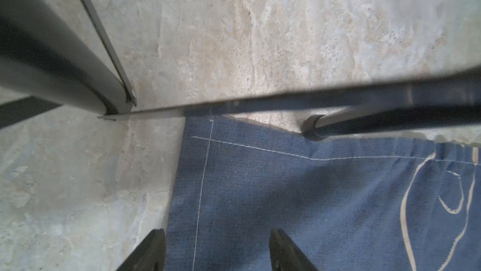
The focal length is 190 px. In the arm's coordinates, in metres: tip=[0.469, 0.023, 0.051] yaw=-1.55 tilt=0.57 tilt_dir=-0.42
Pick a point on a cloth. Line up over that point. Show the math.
Cloth: pixel (381, 207)
Going straight down, the gripper lands at: (207, 206)
Offset right in the image ≈ 0.160 m
Offset up in the image ≈ -0.014 m
Image right, in the arm's axes = (cos(yaw), sin(yaw)) = (cos(-1.55), sin(-1.55)) = (0.021, -1.000)
Image up, in the arm's axes = (-sin(yaw), cos(yaw)) = (1.000, 0.021)
Move = offset right × image right + offset up × image up = 0.160 × (0.021, -1.000) + (-0.014) × (1.000, 0.021) = (-0.011, -0.160) m
Goal = tip + move = (0.469, 0.023) + (-0.011, -0.160) = (0.458, -0.137) m
Length of the move = √((-0.011)² + (-0.160)²) = 0.160 m
Lined up before the move (within 0.02 m)? 0.160 ≥ 0.02, so no
